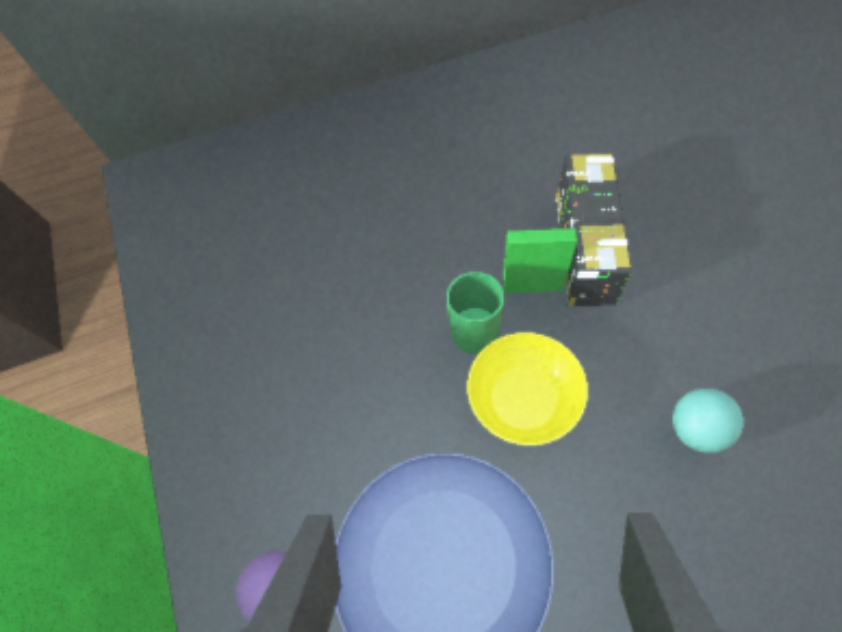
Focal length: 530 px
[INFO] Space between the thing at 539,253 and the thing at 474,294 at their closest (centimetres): 2.2 cm
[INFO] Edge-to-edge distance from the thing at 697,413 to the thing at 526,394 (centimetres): 6.1 cm
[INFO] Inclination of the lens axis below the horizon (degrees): 61 degrees
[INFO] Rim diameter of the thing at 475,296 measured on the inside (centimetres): 3.7 cm
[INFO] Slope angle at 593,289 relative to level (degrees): 90 degrees
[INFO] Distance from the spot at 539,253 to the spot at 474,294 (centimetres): 5.8 cm
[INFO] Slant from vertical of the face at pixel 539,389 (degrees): 89 degrees
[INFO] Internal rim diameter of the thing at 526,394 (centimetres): 8.2 cm
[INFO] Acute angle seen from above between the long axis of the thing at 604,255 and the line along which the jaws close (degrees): 90 degrees
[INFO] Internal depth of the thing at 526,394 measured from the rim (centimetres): 2.3 cm
